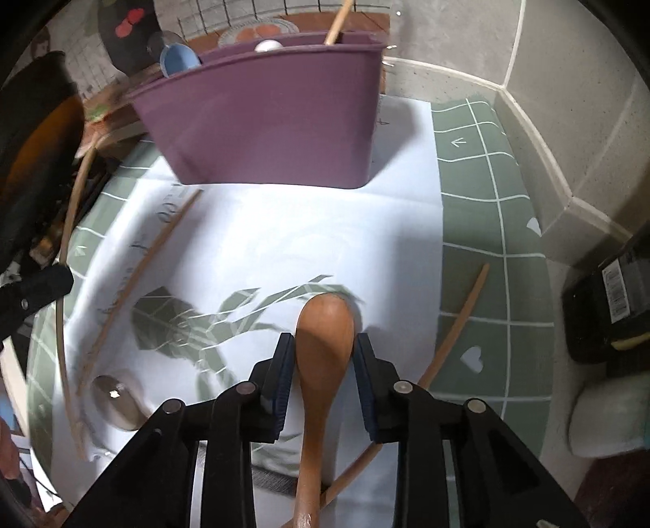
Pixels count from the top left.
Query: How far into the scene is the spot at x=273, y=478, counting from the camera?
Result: Roughly 9.6cm.
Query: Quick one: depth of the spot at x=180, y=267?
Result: Roughly 16.1cm.
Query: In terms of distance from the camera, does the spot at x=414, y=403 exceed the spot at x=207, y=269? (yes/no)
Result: No.
